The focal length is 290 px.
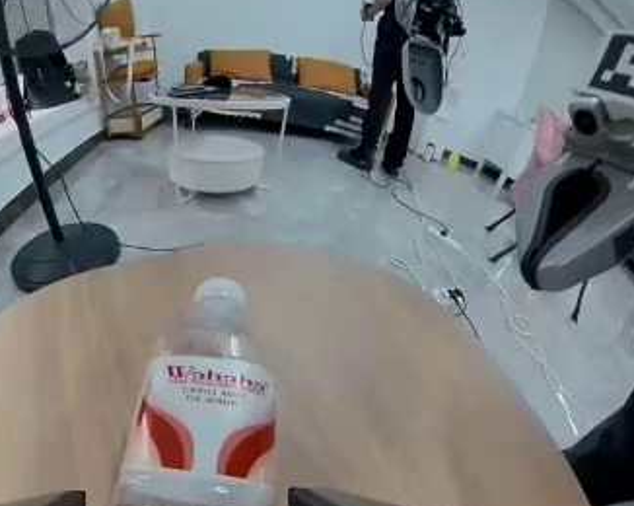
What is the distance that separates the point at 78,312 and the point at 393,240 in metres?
1.413

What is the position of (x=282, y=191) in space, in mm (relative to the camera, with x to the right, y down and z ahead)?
(-164, -318, 1598)

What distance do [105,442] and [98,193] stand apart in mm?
1523

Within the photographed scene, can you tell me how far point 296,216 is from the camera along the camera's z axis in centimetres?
139.4

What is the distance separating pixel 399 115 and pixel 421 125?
1.174 meters

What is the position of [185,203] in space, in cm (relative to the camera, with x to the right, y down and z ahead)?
(-56.3, -24.9, 127.5)

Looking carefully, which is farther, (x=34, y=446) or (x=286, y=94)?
(x=286, y=94)

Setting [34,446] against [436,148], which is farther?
[436,148]

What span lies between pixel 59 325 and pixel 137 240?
95.3cm

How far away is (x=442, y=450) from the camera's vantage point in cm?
16.8

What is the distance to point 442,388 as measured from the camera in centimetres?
21.1

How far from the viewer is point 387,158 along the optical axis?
240.0cm

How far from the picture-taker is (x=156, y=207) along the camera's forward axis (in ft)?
3.940

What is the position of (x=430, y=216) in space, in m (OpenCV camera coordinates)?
(0.670, -0.226, 1.890)

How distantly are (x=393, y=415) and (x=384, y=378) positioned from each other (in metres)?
0.028

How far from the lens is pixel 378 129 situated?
2.267 m

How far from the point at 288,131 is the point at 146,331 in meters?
2.867

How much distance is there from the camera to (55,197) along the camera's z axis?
113.6cm

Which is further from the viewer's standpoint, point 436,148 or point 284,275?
point 436,148

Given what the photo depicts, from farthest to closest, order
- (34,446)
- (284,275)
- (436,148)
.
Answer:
(436,148) > (284,275) > (34,446)

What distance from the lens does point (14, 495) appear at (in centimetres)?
5.7

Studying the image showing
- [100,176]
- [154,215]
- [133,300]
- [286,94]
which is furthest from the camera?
[286,94]

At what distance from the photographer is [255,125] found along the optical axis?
2765 mm
